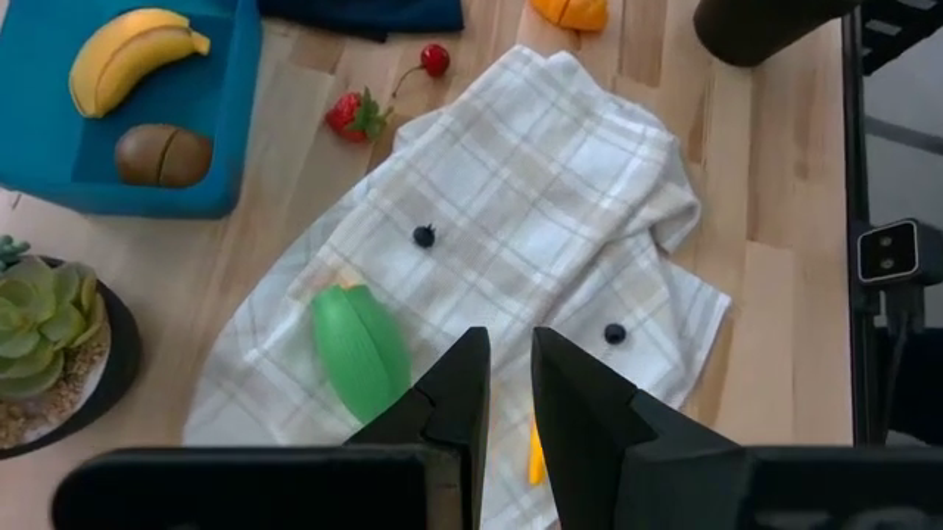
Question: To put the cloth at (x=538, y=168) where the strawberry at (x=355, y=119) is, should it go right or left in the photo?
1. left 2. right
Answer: 1.

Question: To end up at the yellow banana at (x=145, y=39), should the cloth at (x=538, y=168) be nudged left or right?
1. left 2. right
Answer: 1.

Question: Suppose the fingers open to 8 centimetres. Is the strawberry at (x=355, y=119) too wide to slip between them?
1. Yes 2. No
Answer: 2.

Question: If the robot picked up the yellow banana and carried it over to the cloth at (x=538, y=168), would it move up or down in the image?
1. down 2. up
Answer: 1.

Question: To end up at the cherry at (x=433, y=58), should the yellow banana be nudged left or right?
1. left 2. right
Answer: 2.

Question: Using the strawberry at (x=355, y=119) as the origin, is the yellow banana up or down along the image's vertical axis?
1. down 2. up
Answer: 2.

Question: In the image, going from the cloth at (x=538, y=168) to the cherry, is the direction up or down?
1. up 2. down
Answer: 1.

